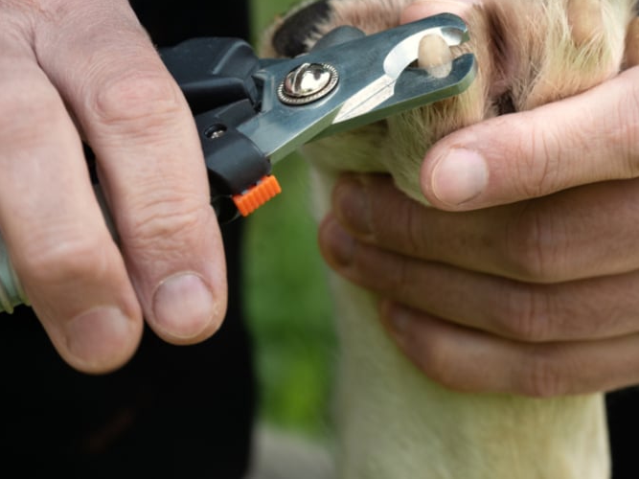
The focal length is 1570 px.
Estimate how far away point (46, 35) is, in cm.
29.2
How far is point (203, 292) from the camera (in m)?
0.28
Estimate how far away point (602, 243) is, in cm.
36.6
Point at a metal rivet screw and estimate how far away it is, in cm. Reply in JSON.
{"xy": [308, 83], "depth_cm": 31.1}
